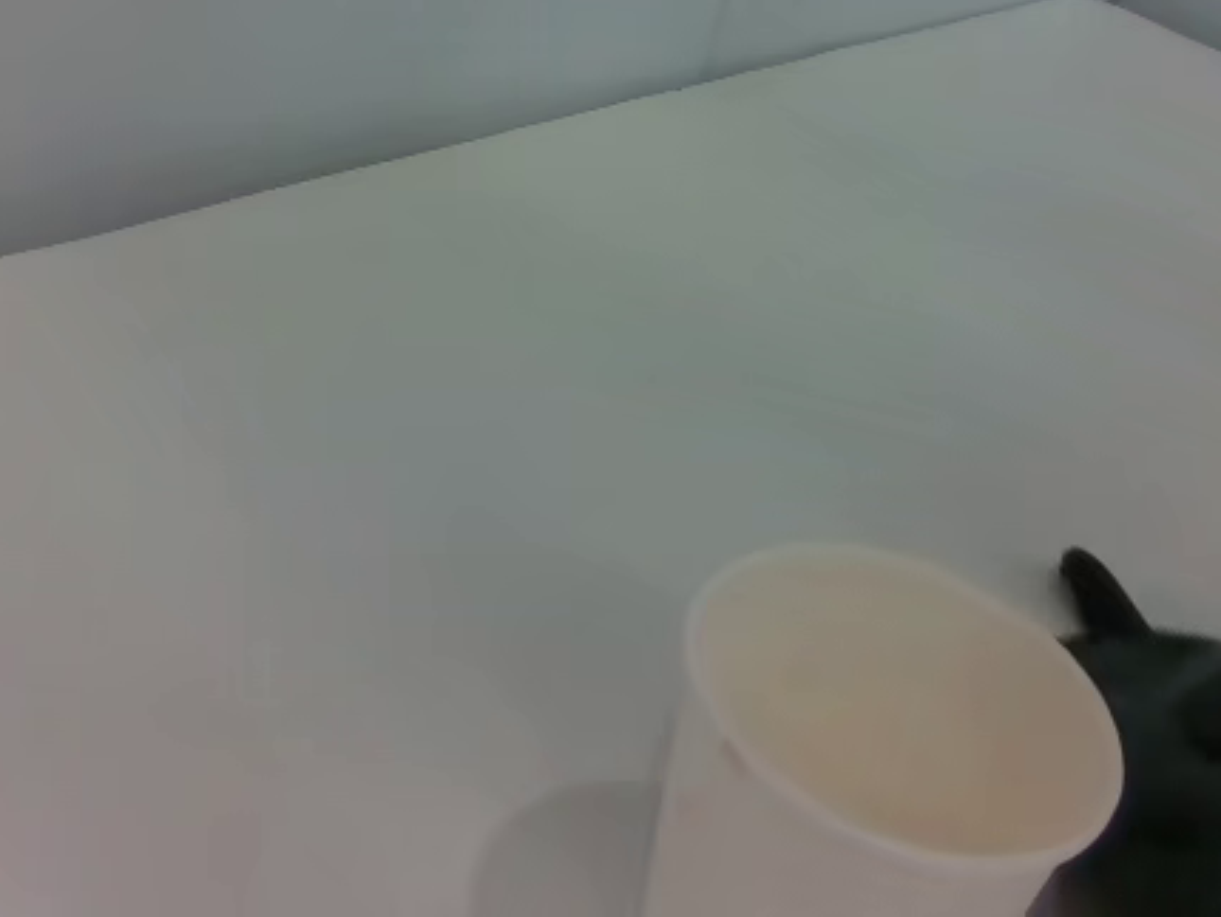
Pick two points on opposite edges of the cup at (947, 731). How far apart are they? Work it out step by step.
Physical span ~ 7.4 cm
Endpoints: (674, 731), (1114, 731)
Apparent span = 1114 - 674 = 440 px
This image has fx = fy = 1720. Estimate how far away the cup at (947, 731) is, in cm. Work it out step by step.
Distance from the camera = focal length * physical span / apparent span = 1720 * 7.4 / 440 = 28.9 cm
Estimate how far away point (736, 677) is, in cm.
30.3
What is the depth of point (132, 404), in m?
0.44
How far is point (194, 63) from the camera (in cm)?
52.4
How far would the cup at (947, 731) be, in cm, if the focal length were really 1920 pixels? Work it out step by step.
Distance from the camera = focal length * physical span / apparent span = 1920 * 7.4 / 440 = 32.3 cm
